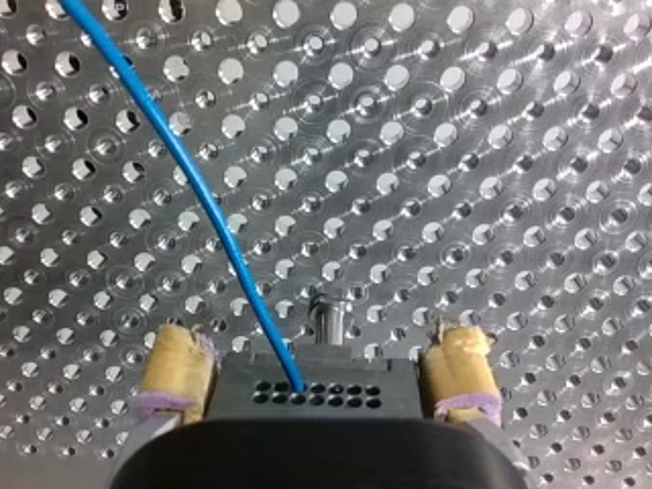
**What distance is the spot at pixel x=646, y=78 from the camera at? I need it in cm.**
Approximately 22.0 cm.

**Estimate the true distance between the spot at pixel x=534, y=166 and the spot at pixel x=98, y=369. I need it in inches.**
The distance is about 8.2 in.

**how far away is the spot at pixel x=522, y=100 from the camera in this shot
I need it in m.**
I'd estimate 0.224 m.

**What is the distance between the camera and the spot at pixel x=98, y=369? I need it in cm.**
Estimated at 28.2 cm.

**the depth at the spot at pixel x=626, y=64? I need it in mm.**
Close to 218 mm.

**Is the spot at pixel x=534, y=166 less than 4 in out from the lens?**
No.

